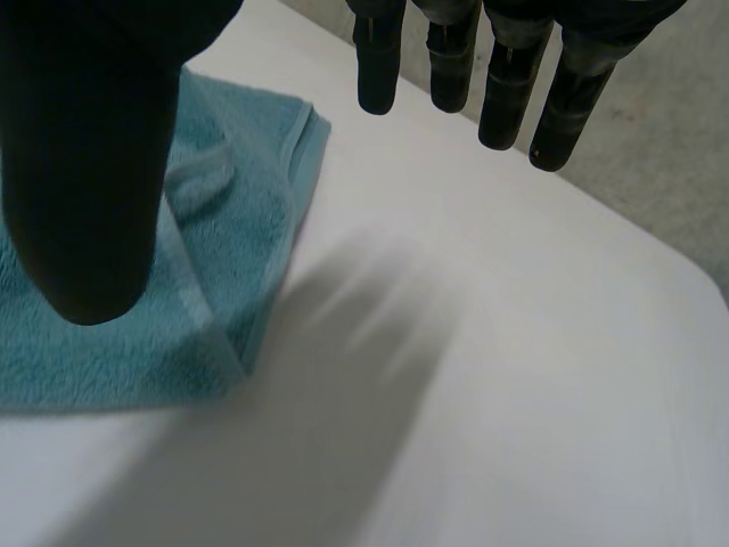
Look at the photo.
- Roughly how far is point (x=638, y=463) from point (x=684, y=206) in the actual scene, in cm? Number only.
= 44.7
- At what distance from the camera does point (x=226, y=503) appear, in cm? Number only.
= 20.4
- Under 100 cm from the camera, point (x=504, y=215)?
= yes
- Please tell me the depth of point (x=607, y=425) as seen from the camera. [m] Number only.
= 0.320
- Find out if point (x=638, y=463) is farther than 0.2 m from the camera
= yes
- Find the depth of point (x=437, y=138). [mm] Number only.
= 554
